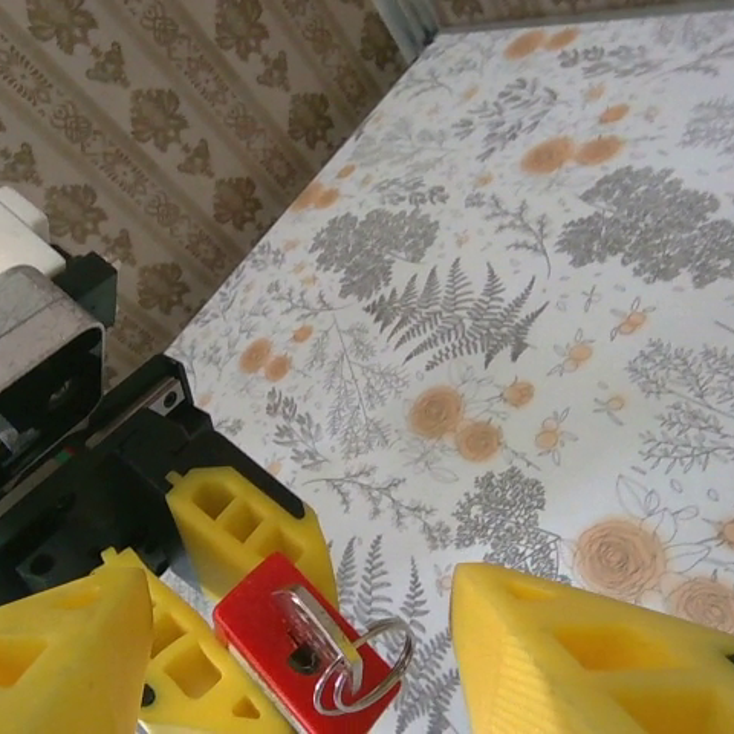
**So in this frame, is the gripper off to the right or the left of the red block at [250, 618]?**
right

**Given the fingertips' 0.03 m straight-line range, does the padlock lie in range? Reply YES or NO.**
NO

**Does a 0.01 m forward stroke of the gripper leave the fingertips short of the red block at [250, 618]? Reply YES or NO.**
YES

